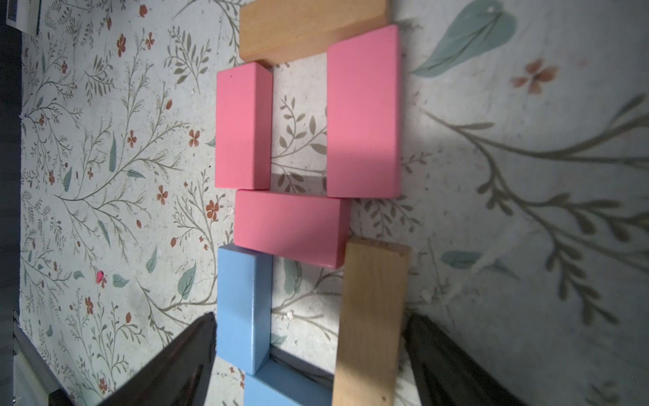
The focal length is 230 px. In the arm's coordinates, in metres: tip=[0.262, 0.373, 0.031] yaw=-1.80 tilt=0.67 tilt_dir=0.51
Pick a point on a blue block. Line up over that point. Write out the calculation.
Blue block: pixel (244, 281)
Going straight down, the gripper lands at: (335, 308)
Error right in the image ≈ -0.046 m
Error up in the image ≈ 0.011 m
Image right, in the arm's axes = (cos(yaw), sin(yaw)) = (cos(-1.80), sin(-1.80)) = (-0.227, -0.974)
Image up, in the arm's axes = (-sin(yaw), cos(yaw)) = (0.974, -0.227)
Move = error right × image right + error up × image up = -0.046 × (-0.227, -0.974) + 0.011 × (0.974, -0.227) = (0.021, 0.042) m
New position = tip + move = (0.262, 0.373) + (0.021, 0.042) = (0.283, 0.415) m
Length of the move = √(0.021² + 0.042²) = 0.047 m
Lined up before the move (within 0.02 m)? 0.047 ≥ 0.02, so no
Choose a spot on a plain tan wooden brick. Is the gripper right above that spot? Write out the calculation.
Plain tan wooden brick: pixel (375, 276)
Going straight down, the gripper lands at: (335, 308)
Error right in the image ≈ 0.023 m
Error up in the image ≈ 0.023 m
Image right, in the arm's axes = (cos(yaw), sin(yaw)) = (cos(-1.80), sin(-1.80)) = (-0.227, -0.974)
Image up, in the arm's axes = (-sin(yaw), cos(yaw)) = (0.974, -0.227)
Move = error right × image right + error up × image up = 0.023 × (-0.227, -0.974) + 0.023 × (0.974, -0.227) = (0.017, -0.028) m
New position = tip + move = (0.262, 0.373) + (0.017, -0.028) = (0.279, 0.345) m
Length of the move = √(0.017² + (-0.028)²) = 0.033 m
Lined up (within 0.02 m)? 0.033 ≥ 0.02, so no
